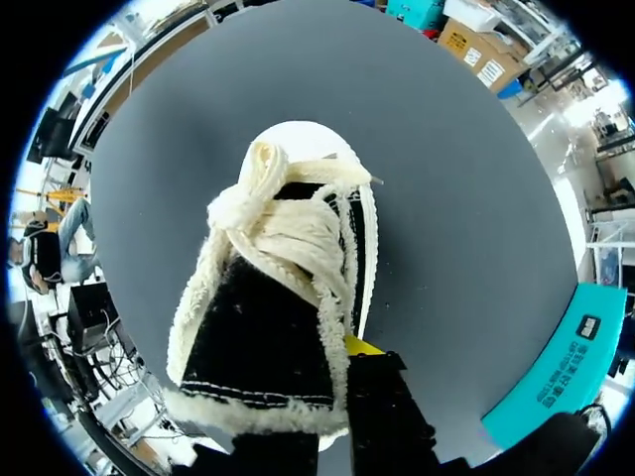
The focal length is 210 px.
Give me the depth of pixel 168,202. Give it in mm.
186 mm
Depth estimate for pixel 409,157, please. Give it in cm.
18.8 cm
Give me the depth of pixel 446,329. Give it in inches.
7.3 in
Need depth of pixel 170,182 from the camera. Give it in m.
0.186 m
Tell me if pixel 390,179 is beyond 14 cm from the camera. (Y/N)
Y
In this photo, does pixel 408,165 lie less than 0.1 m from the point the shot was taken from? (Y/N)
N
